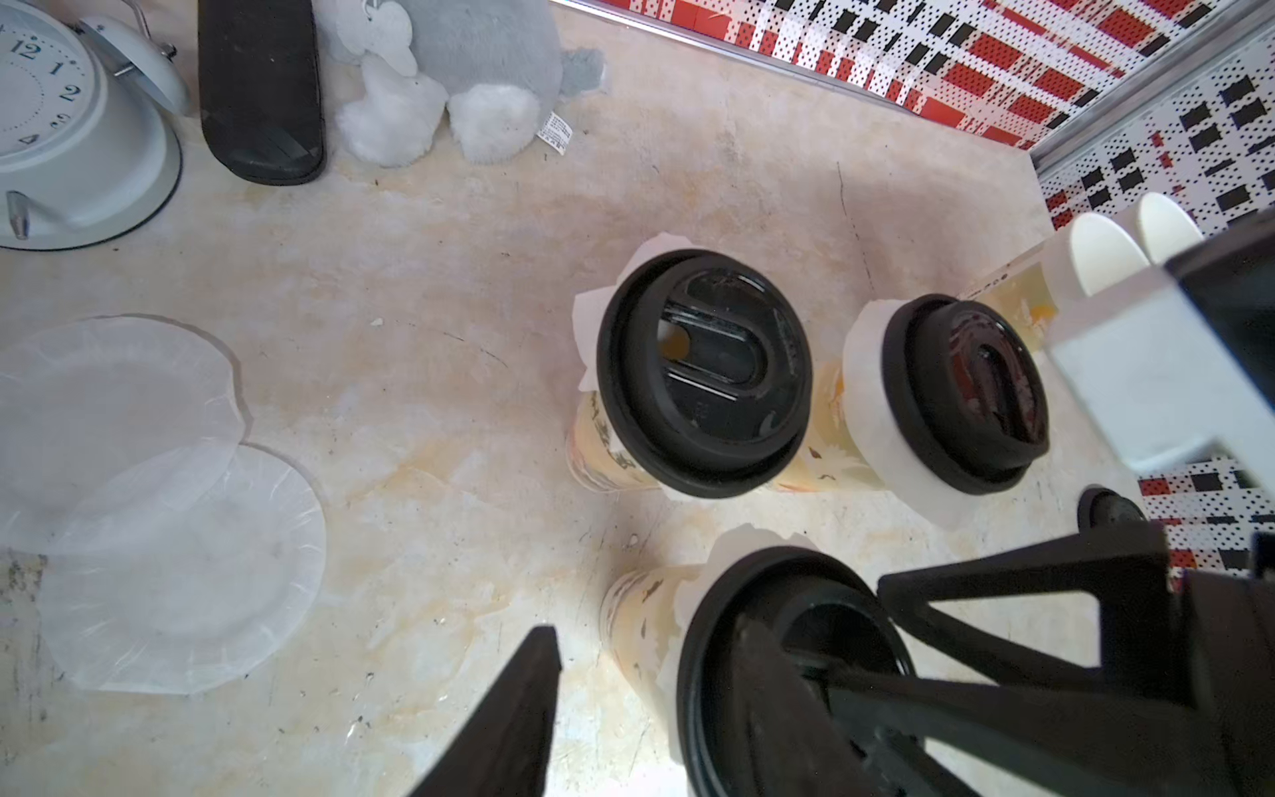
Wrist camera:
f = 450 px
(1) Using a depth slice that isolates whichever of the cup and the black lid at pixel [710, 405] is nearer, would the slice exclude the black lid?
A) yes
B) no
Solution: B
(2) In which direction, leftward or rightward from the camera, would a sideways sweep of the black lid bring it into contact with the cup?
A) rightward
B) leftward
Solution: A
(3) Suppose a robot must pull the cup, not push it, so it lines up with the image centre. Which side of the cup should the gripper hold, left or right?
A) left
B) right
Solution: A
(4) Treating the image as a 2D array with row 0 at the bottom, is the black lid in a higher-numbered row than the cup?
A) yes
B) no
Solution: B
